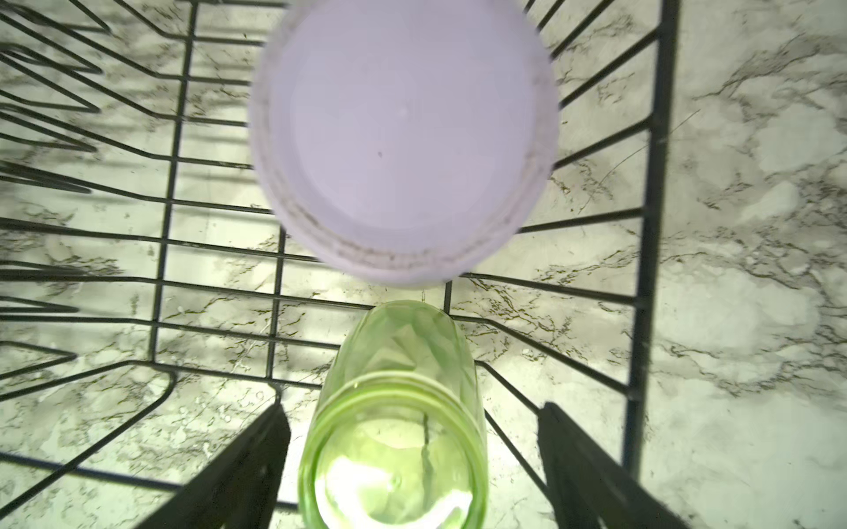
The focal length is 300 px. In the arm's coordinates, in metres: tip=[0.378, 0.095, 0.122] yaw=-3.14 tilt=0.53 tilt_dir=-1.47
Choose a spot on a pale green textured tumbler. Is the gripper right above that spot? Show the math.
Pale green textured tumbler: at (395, 461)
Where the gripper would land: (407, 422)
Gap right in the picture ≈ -0.004 m
Gap up in the picture ≈ -0.011 m
Picture right, in the arm's axes = (cos(yaw), sin(yaw)) = (cos(-3.14), sin(-3.14)) = (-1.000, -0.002)
Picture up, in the arm's axes = (-sin(yaw), cos(yaw)) = (0.002, -1.000)
Move = gap right × picture right + gap up × picture up = -0.004 × (-1.000, -0.002) + (-0.011) × (0.002, -1.000) = (0.004, 0.011) m
New position = tip + move = (0.378, 0.095) + (0.004, 0.011) = (0.382, 0.106) m
Distance to move = √(0.004² + 0.011²) = 0.012 m
Lined up (within 0.02 m)? 0.012 < 0.02, so yes
